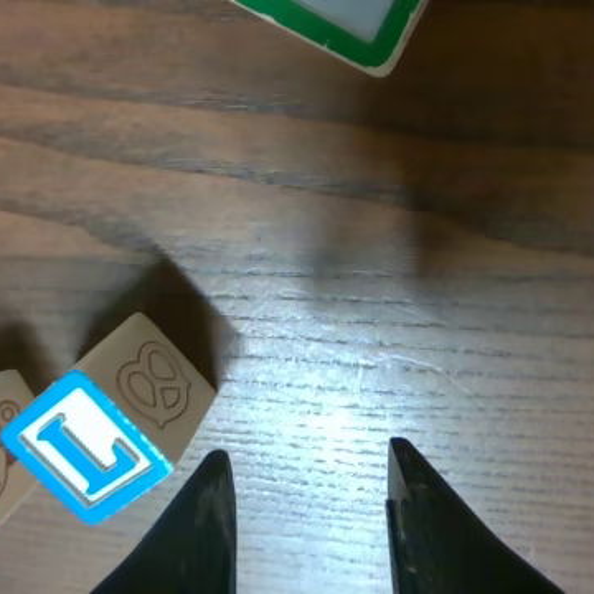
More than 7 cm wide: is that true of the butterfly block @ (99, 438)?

no

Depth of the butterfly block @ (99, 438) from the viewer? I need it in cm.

11.2 cm

